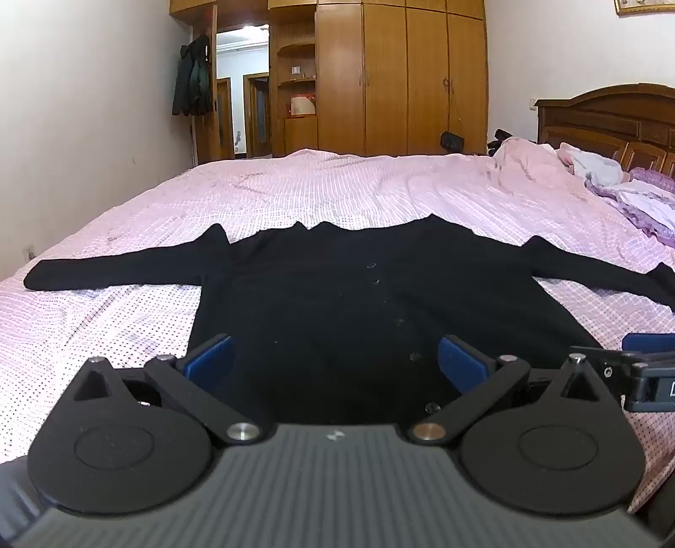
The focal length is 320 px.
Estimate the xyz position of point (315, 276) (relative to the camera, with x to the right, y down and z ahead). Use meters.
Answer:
(-0.026, 0.008, 0.402)

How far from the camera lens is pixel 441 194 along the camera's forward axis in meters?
0.858

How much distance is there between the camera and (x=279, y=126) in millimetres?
3682

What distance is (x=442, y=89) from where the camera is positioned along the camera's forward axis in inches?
121.96

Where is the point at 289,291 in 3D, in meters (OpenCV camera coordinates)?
(-0.055, 0.025, 0.371)

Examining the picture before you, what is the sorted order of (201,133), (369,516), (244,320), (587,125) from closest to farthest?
1. (369,516)
2. (244,320)
3. (587,125)
4. (201,133)

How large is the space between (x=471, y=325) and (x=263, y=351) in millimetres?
203

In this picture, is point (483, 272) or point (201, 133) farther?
point (201, 133)

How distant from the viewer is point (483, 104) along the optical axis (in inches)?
125.12

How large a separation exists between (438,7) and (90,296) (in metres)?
4.254

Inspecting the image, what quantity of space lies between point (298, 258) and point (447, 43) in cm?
385.0

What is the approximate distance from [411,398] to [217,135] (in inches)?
157.65

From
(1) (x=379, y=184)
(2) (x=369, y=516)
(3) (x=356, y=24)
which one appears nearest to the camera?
(2) (x=369, y=516)

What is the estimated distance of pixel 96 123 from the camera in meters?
1.971

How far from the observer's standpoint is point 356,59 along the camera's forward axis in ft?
9.645

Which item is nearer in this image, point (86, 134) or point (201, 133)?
point (86, 134)

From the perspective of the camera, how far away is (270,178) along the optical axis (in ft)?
3.741

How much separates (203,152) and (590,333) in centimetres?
470.4

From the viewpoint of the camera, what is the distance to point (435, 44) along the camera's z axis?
2872mm

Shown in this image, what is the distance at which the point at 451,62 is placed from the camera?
2967mm

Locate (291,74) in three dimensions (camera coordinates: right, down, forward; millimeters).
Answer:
(-584, -2590, 3579)

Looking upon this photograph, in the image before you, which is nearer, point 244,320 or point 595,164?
point 244,320

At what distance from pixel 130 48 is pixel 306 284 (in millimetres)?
3622
